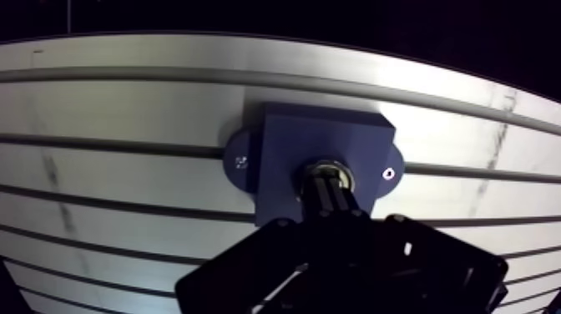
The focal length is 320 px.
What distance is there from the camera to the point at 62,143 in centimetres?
20.0

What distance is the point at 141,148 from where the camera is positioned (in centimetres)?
20.5

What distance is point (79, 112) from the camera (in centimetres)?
18.6

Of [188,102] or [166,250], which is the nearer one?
[188,102]

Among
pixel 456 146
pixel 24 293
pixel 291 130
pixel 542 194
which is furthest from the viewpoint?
pixel 24 293

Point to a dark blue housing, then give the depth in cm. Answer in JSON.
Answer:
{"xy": [280, 159], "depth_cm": 17.8}

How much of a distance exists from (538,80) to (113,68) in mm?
317

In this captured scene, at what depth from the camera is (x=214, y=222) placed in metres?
0.23

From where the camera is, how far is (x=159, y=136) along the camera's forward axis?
197 mm

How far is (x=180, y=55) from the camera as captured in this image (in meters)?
0.17

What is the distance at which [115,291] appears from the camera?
0.884ft

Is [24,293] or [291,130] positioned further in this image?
[24,293]

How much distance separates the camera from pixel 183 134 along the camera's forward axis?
197 millimetres

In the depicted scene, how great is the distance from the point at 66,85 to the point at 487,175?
1.064 ft

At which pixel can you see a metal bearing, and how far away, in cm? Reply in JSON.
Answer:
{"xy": [341, 174], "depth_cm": 17.6}

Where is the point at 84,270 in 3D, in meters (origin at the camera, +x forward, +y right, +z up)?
(0.257, -0.175, -0.105)

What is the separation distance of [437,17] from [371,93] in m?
0.07

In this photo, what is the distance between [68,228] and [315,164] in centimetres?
21.3

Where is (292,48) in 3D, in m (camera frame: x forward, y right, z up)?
(0.174, 0.014, 0.064)
